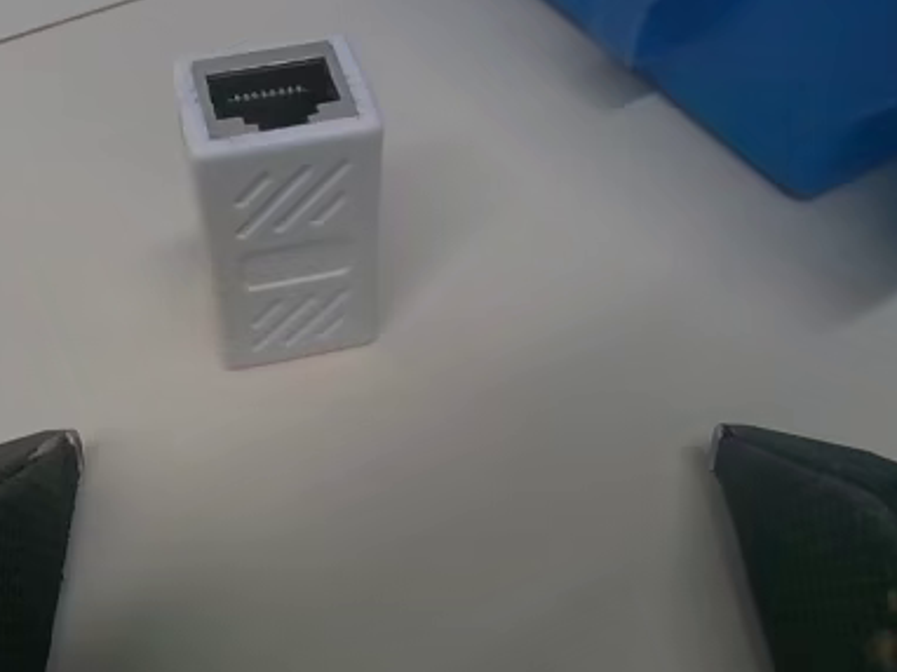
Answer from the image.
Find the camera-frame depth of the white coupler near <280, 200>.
9.7 centimeters

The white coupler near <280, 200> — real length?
3.6 centimeters

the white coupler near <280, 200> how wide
1.9 centimeters

